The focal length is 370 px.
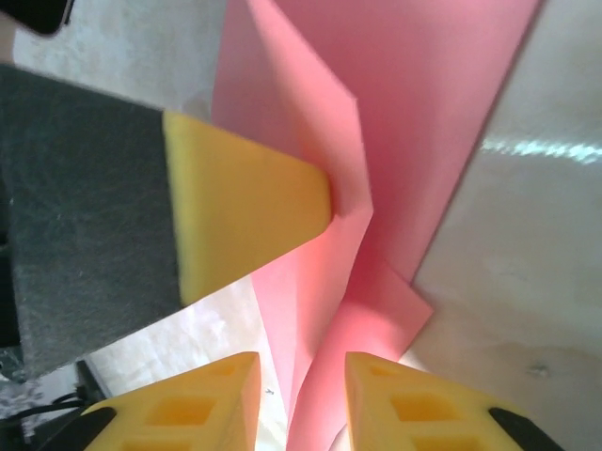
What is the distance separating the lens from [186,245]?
0.061 metres

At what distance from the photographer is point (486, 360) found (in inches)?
3.21

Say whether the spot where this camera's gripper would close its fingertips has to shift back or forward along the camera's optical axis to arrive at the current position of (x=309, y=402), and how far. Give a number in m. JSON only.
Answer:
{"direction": "forward", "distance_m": 0.038}

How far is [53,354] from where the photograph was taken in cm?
5.6

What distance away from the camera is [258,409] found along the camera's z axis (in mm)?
91

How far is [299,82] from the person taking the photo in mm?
109

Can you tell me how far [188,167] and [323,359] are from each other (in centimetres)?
8.5

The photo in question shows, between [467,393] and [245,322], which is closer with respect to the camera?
[467,393]

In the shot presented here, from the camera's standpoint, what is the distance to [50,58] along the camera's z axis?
12.63 inches

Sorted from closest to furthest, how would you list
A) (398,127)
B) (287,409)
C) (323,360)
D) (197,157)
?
(197,157) → (398,127) → (323,360) → (287,409)

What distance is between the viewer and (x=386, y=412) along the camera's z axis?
6.2 cm

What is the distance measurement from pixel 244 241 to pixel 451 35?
0.060 metres

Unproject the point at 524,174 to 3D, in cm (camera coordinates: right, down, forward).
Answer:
(4.3, -1.1, 7.0)

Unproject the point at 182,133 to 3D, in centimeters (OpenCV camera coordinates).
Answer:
(-1.9, -1.6, 6.0)

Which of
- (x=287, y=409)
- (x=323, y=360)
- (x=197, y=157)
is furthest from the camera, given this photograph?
(x=287, y=409)

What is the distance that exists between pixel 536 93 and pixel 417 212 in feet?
0.110

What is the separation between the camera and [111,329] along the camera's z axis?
0.186 feet

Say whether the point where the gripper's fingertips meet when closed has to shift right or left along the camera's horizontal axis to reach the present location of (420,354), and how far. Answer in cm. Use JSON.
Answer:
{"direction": "right", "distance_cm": 3.0}

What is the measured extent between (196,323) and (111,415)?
0.439ft

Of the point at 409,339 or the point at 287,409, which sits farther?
the point at 287,409

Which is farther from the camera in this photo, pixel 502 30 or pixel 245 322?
pixel 245 322

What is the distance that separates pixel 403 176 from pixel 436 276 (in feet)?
0.083

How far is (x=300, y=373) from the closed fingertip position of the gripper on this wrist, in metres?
0.042

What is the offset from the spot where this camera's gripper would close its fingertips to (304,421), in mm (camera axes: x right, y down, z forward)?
(0, 35, 42)

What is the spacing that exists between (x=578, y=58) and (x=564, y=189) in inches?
0.87

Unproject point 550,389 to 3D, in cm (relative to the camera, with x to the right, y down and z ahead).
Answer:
(5.0, 3.2, 7.3)

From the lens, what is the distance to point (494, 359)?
80mm
